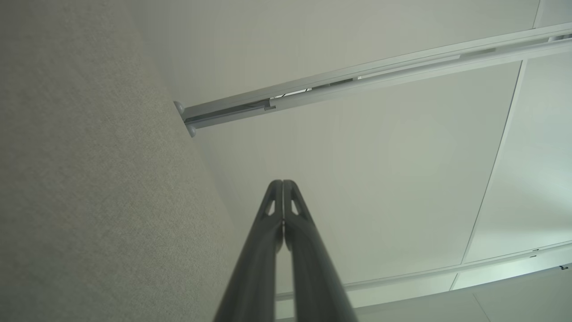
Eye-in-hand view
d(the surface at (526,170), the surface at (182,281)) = 1.05 m
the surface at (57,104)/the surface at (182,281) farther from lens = the surface at (182,281)
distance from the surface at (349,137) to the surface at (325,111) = 0.11 m
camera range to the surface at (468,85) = 0.57 m
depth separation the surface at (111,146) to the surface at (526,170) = 0.51 m
